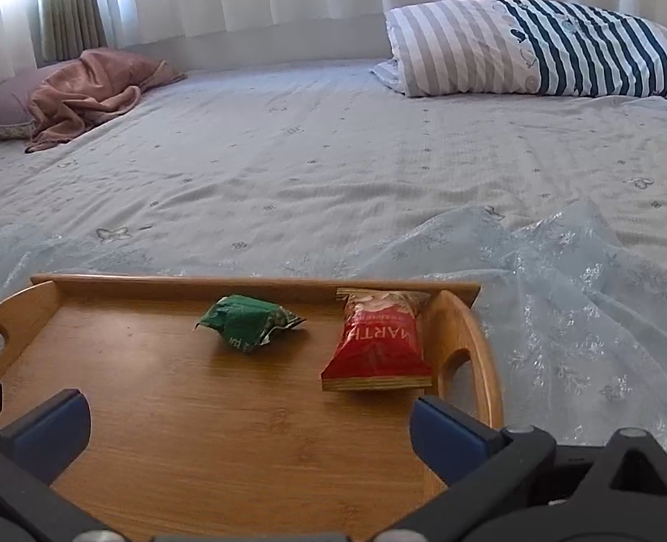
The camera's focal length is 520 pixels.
Input: What is the distance between the camera and the sheer blue cloth located at [605, 315]?
Options: 33.4 cm | 52.2 cm
Output: 33.4 cm
Input: Estimate the distance between the camera and pixel [298, 316].
Options: 19.3 cm | 36.9 cm | 134.3 cm | 70.4 cm
Output: 36.9 cm
Input: Range to pixel [459, 155]?
Options: 102.0 cm | 51.3 cm | 72.3 cm
Output: 72.3 cm
